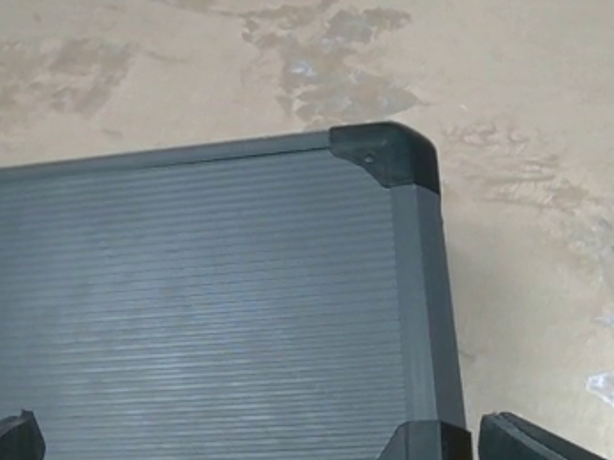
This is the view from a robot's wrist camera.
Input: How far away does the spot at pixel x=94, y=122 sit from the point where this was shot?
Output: 0.558 metres
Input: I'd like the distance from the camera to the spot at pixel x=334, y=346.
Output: 0.308 metres
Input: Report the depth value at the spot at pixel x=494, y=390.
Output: 0.389 metres
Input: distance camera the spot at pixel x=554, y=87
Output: 0.503 metres
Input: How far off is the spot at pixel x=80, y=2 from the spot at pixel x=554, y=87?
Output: 0.399 metres
